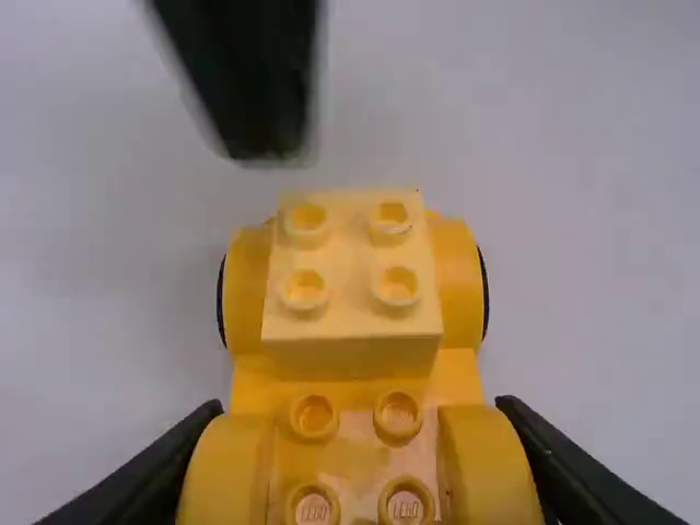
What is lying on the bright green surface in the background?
The background surface isn't bright green; it is a plain pale grey, with nothing clearly lying on it.
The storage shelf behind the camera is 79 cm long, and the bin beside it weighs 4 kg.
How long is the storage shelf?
79 cm
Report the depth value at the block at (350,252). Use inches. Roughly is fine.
3 inches
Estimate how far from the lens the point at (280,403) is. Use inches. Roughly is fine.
3 inches
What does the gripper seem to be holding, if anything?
It seems to be holding the yellow toy car base between two dark fingers.
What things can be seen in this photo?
A yellow toy car base with a pale yellow brick on it, dark gripper fingers, and a blurry dark object at the top.
